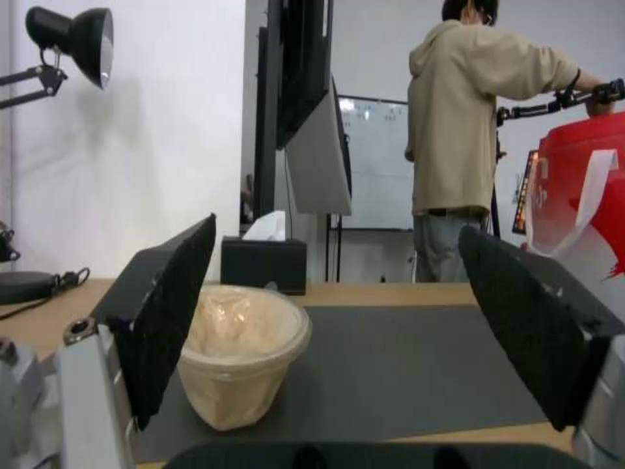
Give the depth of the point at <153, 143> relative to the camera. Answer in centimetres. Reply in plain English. Relative to the camera, the point at <153, 143> sits at a depth of 80.9 centimetres.
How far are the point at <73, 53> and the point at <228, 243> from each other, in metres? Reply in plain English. Taking depth into account, the point at <73, 53> and the point at <228, 243> are 0.409 metres apart.
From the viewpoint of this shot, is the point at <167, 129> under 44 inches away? yes
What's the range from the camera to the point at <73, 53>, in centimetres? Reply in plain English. Measured from the camera, the point at <73, 53> is 61.2 centimetres away.
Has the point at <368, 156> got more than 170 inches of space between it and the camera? no
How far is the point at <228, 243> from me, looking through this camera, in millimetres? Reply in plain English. The point at <228, 243> has a depth from the camera of 697 millimetres.
